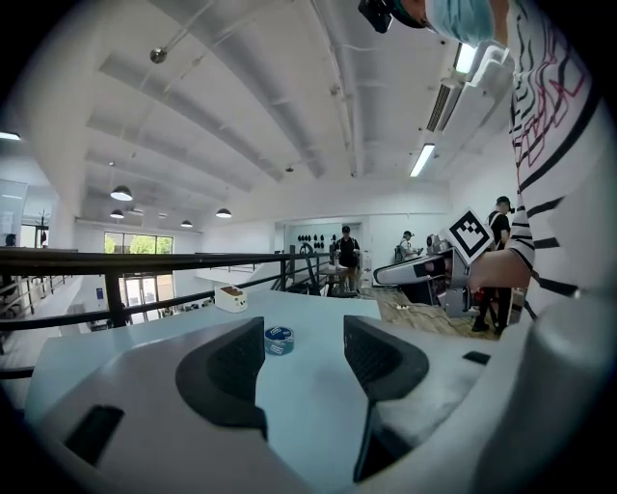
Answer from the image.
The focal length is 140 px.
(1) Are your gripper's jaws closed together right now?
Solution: No, the two jaws are apart with a gap between them.
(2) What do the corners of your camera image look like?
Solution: Dark, with a rounded fisheye border.
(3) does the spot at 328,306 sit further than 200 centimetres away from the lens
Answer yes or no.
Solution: no
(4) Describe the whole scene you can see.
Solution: Your open gripper faces a pale blue tabletop holding a small roll of tape and a small white object, next to a dark railing. Beyond it is a large white room with a curved ceiling, hanging lamps and several people in the background. A person in a patterned white top and a face mask stands close by on the right.
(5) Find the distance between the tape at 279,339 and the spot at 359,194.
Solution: approx. 484 centimetres
